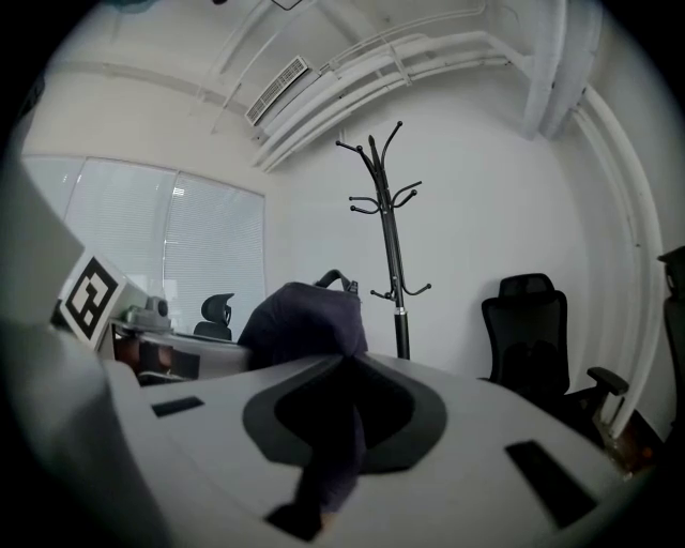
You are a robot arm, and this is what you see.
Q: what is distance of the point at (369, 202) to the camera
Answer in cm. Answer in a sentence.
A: It's roughly 127cm from the lens.
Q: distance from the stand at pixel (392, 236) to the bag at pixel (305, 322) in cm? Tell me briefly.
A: Straight line: 51cm.
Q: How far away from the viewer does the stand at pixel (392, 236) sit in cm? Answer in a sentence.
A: I'd estimate 55cm.
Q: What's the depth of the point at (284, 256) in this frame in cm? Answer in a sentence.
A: It's 184cm away.
